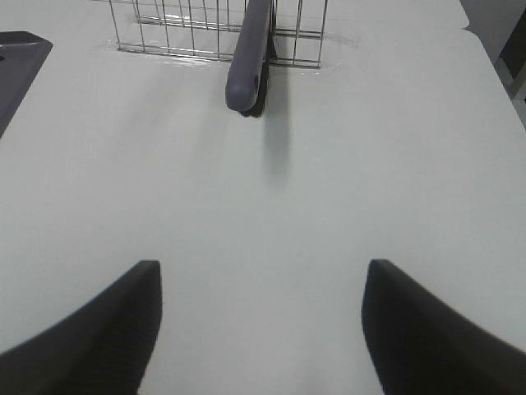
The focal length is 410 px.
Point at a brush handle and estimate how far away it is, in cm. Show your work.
Pixel: (242, 90)
Opposite edges: (234, 51), (263, 57)
Span in pixels = √((263 − 234)² + (57 − 51)²) = 30 px
True span ≈ 2.7 cm
Depth = focal length × true span / span in pixels = 410 × 2.7 / 30 = 36.9 cm
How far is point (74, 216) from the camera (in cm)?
41.4
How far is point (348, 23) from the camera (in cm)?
68.6
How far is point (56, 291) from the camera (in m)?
0.362
